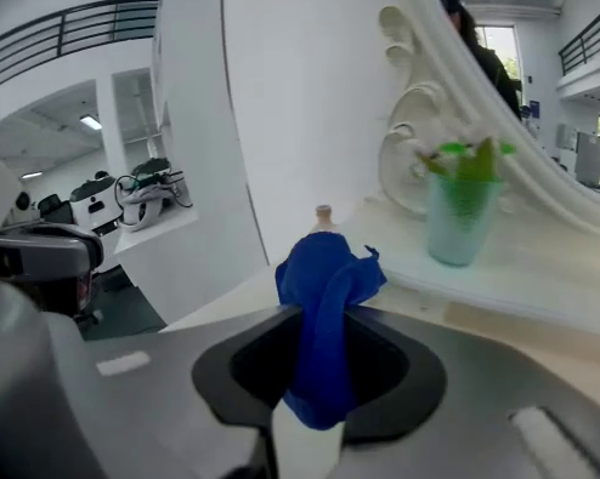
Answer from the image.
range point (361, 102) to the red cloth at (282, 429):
not in the image
cloth pixel:
(326, 312)
